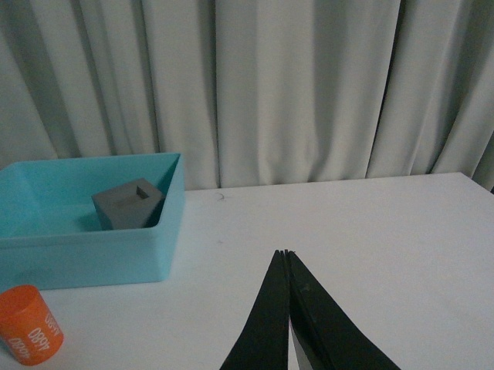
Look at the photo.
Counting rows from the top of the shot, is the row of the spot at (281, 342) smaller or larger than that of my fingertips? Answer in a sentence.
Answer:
The row number is larger for the spot at (281, 342).
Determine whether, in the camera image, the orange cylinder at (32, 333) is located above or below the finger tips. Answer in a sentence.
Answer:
In the camera image, the orange cylinder at (32, 333) is below the finger tips.
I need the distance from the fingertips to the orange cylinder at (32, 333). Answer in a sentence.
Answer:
From the end effector fingertips to the orange cylinder at (32, 333) it is 34.1cm.
